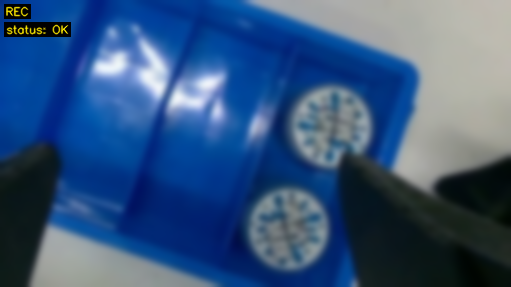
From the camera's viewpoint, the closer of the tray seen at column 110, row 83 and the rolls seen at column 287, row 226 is the rolls.
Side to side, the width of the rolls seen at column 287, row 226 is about 61 millimeters.
